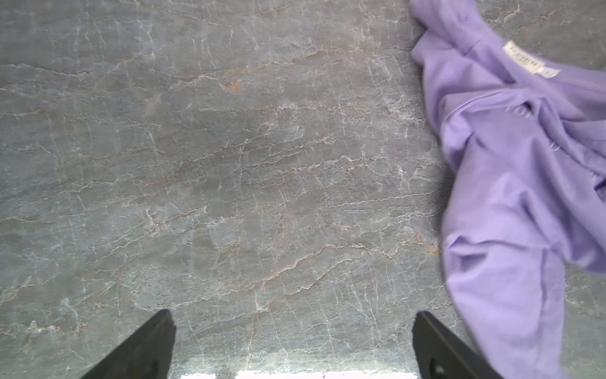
the shirt at pixel x=530, y=193 distance from viewpoint - 0.26 m
measured depth of the point at x=511, y=309 - 0.26 m
viewer distance to the point at x=181, y=13 - 0.24 m
the point at x=0, y=55 depth from viewpoint - 0.20 m
distance camera to the point at x=320, y=86 - 0.27 m
depth reading for the point at x=270, y=79 - 0.26 m
